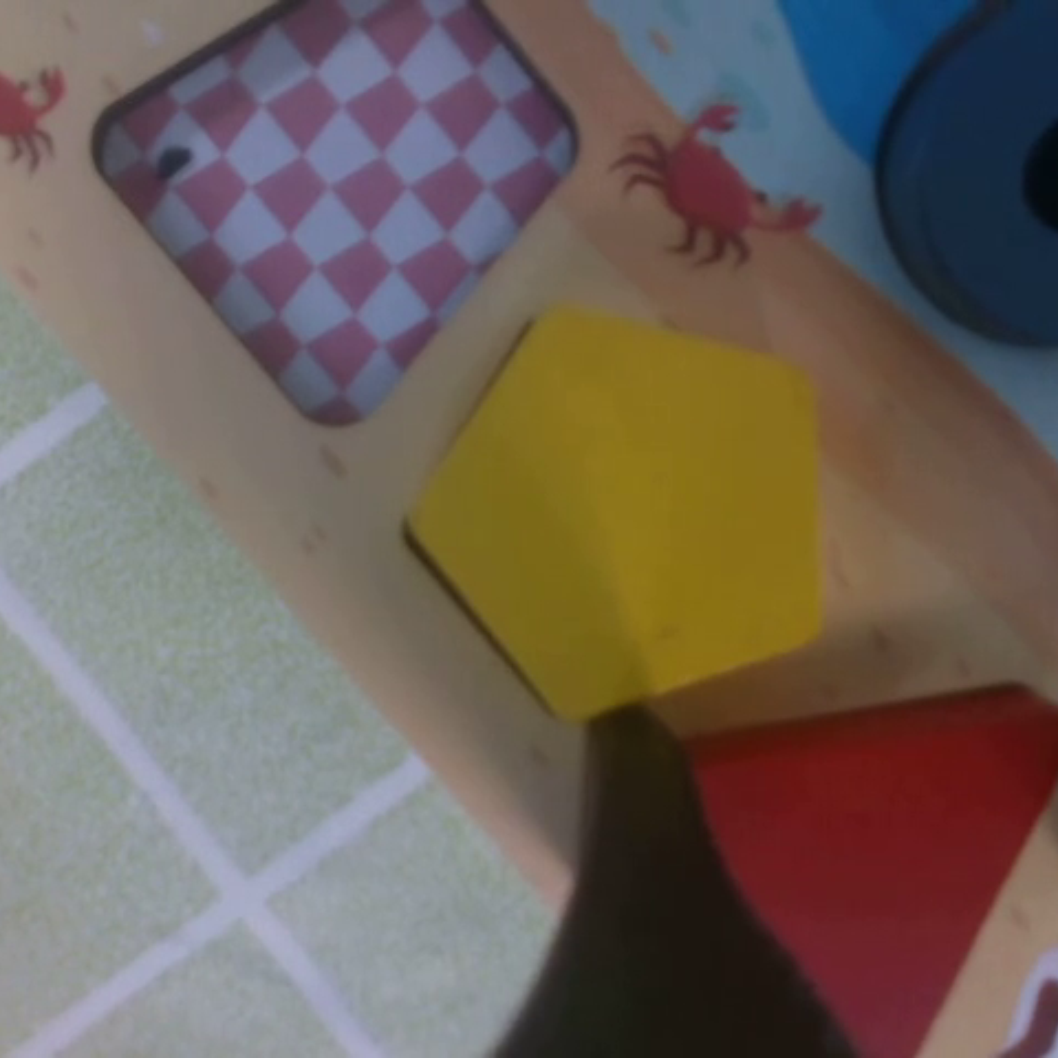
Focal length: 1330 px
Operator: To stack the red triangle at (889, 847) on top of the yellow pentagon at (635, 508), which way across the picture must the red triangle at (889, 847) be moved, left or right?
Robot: left
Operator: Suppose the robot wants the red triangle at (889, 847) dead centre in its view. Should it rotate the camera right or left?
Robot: right
